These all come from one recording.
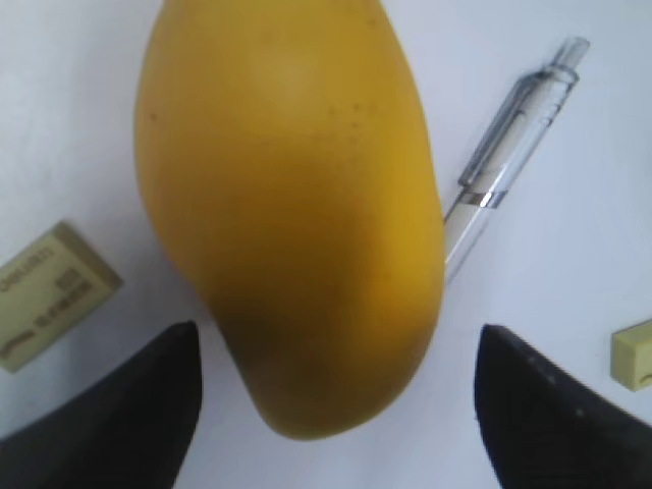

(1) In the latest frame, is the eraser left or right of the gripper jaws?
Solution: Left
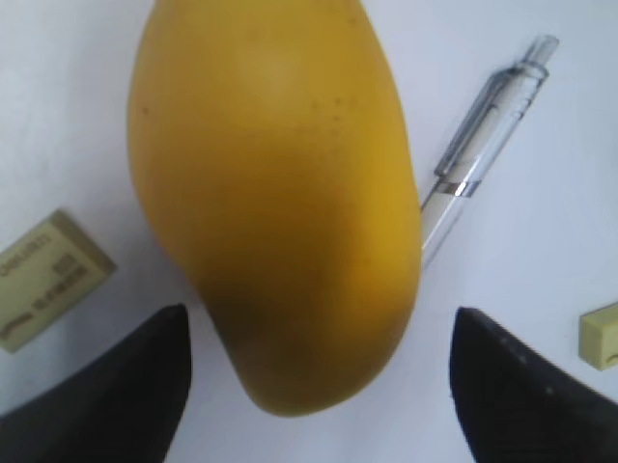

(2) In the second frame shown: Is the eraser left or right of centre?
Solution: Left
